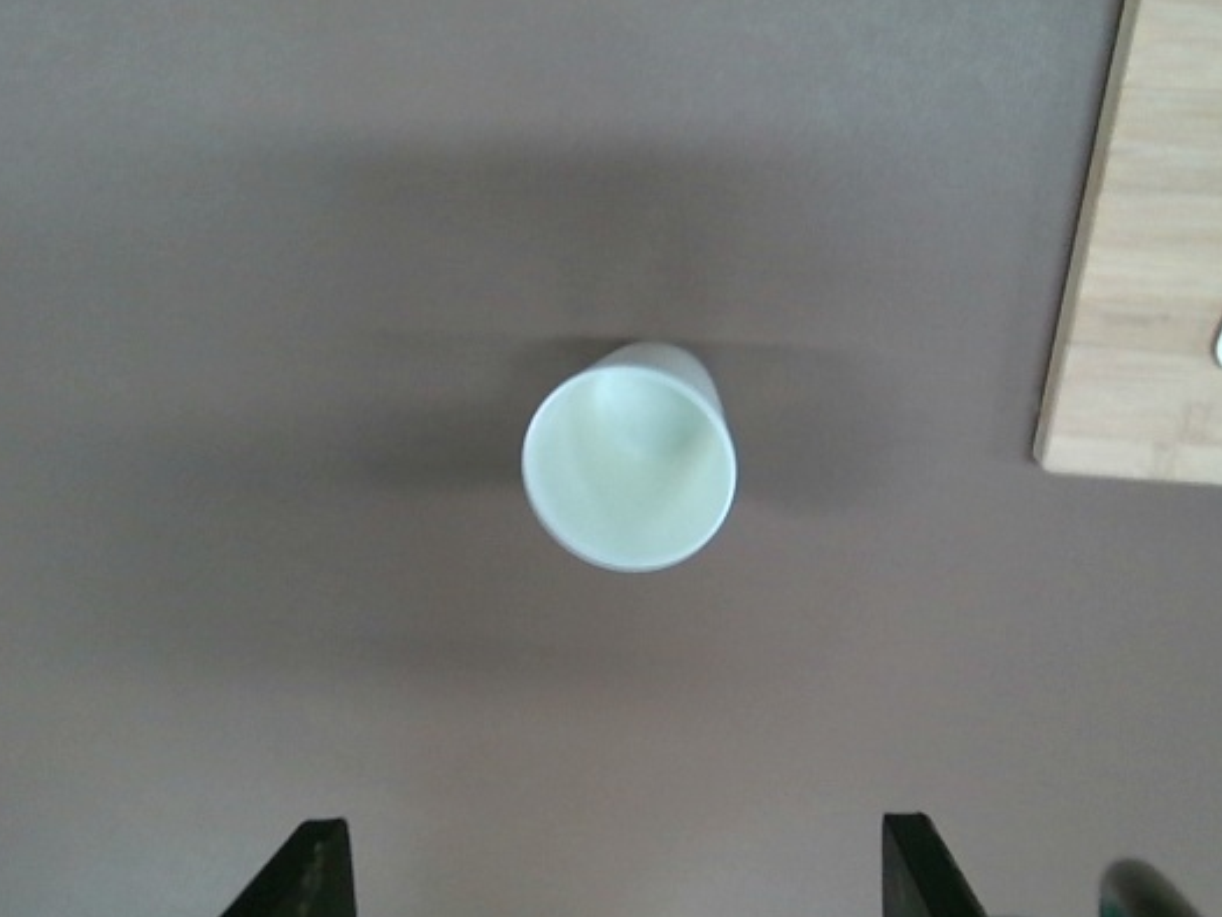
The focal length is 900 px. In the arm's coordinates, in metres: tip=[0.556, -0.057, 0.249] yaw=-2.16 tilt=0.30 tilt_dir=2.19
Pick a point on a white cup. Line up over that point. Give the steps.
White cup: pixel (652, 403)
Going straight down, the gripper lands at: (704, 422)
Error right in the picture ≈ -0.023 m
Error up in the picture ≈ 0.009 m
Picture right, in the arm's axes = (cos(yaw), sin(yaw)) = (cos(-2.16), sin(-2.16)) = (-0.556, -0.831)
Picture up, in the arm's axes = (-sin(yaw), cos(yaw)) = (0.831, -0.556)
Move = error right · picture right + error up · picture up = -0.023 · (-0.556, -0.831) + 0.009 · (0.831, -0.556) = (0.020, 0.014) m
Goal = tip + move = (0.556, -0.057) + (0.020, 0.014) = (0.576, -0.043) m
Length of the move = √(0.020² + 0.014²) = 0.024 m
Lined up before the move (within 0.02 m)? 0.024 ≥ 0.02, so no
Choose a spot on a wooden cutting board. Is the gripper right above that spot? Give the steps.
Wooden cutting board: pixel (1216, 119)
Going straight down, the gripper lands at: (704, 422)
Error right in the picture ≈ 0.184 m
Error up in the picture ≈ 0.119 m
Picture right, in the arm's axes = (cos(yaw), sin(yaw)) = (cos(-2.16), sin(-2.16)) = (-0.556, -0.831)
Picture up, in the arm's axes = (-sin(yaw), cos(yaw)) = (0.831, -0.556)
Move = error right · picture right + error up · picture up = 0.184 · (-0.556, -0.831) + 0.119 · (0.831, -0.556) = (-0.003, -0.219) m
Goal = tip + move = (0.556, -0.057) + (-0.003, -0.219) = (0.553, -0.276) m
Length of the move = √((-0.003)² + (-0.219)²) = 0.219 m
Lined up (within 0.02 m)? 0.219 ≥ 0.02, so no
